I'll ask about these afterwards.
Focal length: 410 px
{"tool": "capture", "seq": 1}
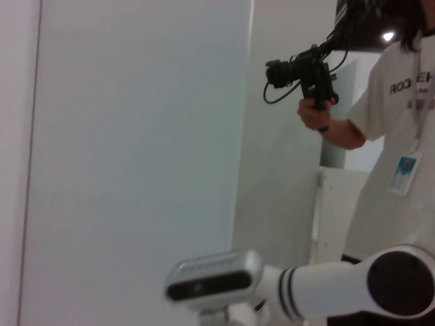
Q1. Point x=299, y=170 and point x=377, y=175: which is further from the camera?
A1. Point x=299, y=170

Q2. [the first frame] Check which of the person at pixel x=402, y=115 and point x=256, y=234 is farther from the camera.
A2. Point x=256, y=234

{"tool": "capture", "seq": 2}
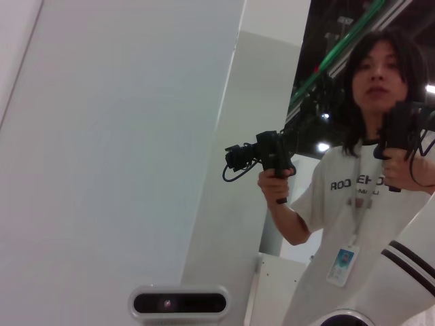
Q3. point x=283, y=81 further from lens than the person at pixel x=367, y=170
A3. Yes

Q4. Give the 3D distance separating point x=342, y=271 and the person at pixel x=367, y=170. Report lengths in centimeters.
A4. Roughly 24.5 cm

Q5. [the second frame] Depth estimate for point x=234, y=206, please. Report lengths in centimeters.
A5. Roughly 187.8 cm

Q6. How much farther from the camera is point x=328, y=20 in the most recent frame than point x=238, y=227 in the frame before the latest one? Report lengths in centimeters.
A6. 377.1 cm

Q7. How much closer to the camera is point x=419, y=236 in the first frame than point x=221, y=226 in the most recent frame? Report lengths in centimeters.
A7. 104.4 cm

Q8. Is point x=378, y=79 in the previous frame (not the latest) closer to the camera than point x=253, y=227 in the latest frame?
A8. Yes

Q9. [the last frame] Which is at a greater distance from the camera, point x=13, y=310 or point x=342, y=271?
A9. Point x=342, y=271

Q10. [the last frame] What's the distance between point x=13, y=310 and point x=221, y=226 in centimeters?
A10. Roughly 119.5 cm

